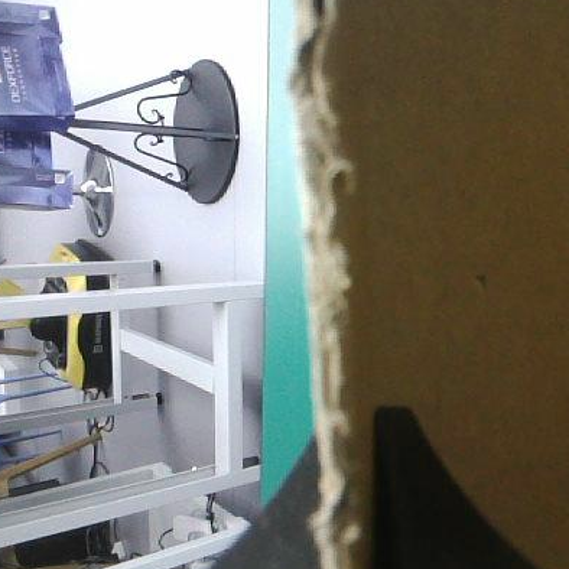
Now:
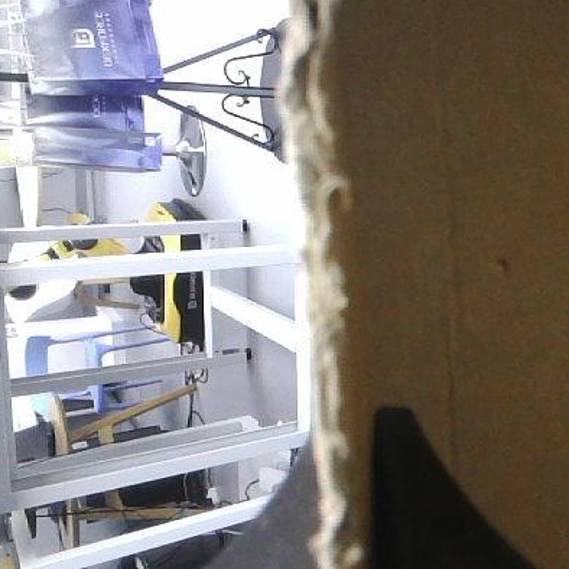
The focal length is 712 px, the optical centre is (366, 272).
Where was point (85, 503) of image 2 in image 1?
out of view
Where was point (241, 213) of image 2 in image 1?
[152, 253]
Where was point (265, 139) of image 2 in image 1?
[178, 178]
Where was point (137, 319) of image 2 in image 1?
[35, 366]
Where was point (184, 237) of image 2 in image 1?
[90, 278]
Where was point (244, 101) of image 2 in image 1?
[158, 140]
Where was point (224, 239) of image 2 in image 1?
[134, 279]
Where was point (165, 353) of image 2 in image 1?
[66, 400]
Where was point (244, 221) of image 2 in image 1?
[156, 262]
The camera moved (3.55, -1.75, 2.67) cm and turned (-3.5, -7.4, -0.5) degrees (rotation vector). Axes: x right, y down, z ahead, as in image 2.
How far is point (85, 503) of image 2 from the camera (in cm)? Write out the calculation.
In image 1: out of view, so can't triangulate
Depth ≈ 315.9 cm
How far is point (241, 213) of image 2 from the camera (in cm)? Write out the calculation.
In image 1: (152, 253)
Lens distortion: small
Without the rotation = (152, 253) rotated by (3.5, 7.4, 0.5) degrees = (249, 209)
Parallax in x = 249 − 241 = 8 px, too small to triangulate
Depth ≈ 313.7 cm
